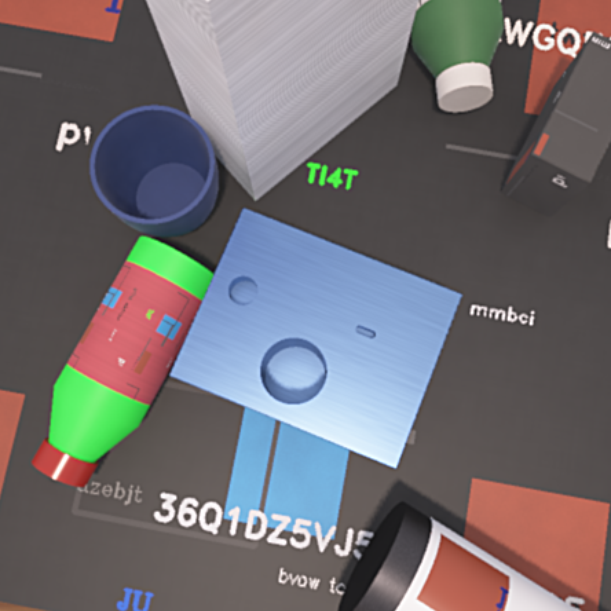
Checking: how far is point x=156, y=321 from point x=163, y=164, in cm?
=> 11.0 centimeters
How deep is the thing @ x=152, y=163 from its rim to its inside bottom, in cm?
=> 5.0 centimeters
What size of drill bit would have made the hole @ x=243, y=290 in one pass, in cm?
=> 1.4 centimeters
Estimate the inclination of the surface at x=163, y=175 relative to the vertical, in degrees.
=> 90°
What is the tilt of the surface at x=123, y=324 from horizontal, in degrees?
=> 5°
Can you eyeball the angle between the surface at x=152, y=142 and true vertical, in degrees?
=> 11°
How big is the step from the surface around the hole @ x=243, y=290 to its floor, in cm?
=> 1.1 centimeters
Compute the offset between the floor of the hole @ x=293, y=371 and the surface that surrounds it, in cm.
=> 3.8 centimeters
